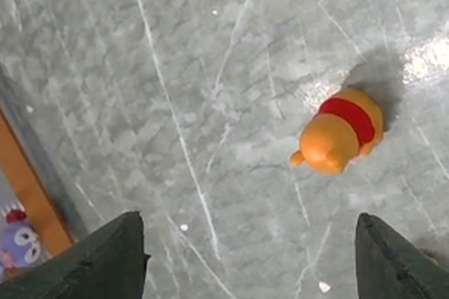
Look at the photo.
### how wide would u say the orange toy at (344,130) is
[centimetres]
Somewhere near 2.5 cm.

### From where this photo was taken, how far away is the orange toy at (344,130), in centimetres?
Roughly 25.7 cm from the viewpoint.

